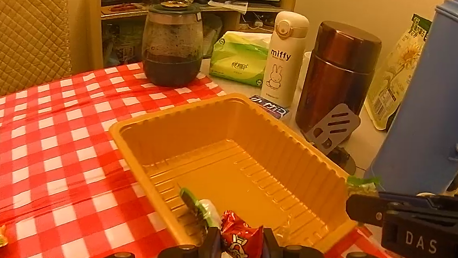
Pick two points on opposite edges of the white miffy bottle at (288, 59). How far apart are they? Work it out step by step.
Physical size ≈ 6.4 cm
Opposite edges: (267, 55), (301, 62)
Size in the image = √((301 − 267)² + (62 − 55)²) = 35 px
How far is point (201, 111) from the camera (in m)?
0.416
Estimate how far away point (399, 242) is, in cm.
12.9
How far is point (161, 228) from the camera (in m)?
0.322
